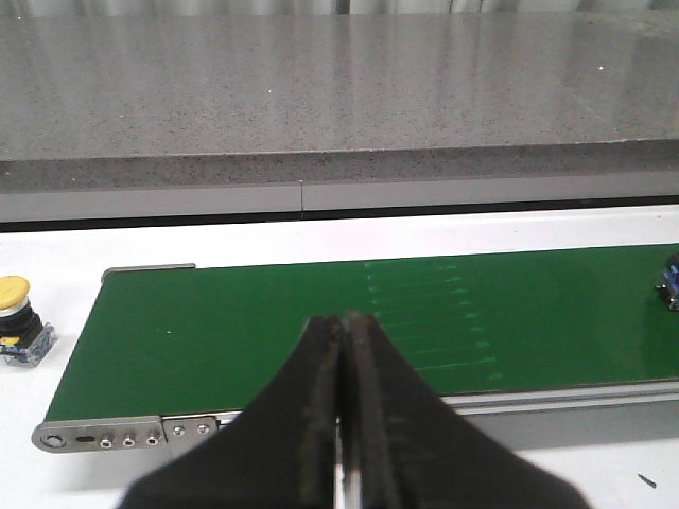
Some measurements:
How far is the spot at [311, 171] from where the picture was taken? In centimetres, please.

60.1 cm

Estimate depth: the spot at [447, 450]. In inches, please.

2.6 in

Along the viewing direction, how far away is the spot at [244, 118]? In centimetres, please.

65.8 cm

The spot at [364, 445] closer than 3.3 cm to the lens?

No

